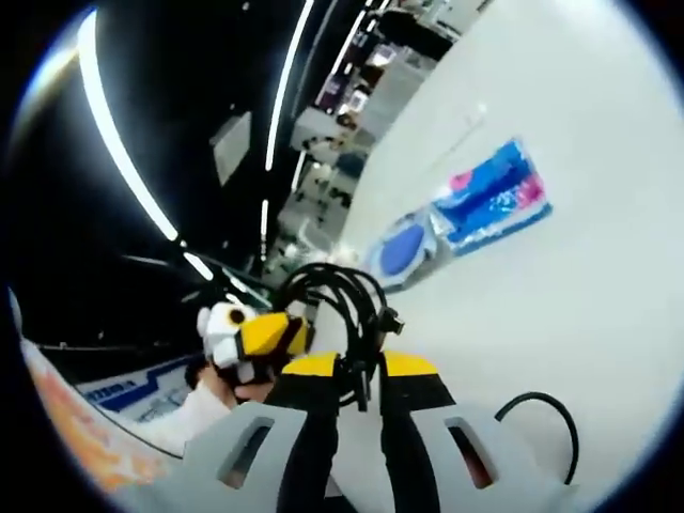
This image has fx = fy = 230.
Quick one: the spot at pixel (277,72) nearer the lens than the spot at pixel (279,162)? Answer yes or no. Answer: Yes
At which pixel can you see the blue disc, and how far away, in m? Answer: (401,248), 0.35 metres
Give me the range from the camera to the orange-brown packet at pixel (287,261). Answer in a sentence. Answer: I'd need a view that shows the orange-brown packet, and this one doesn't.
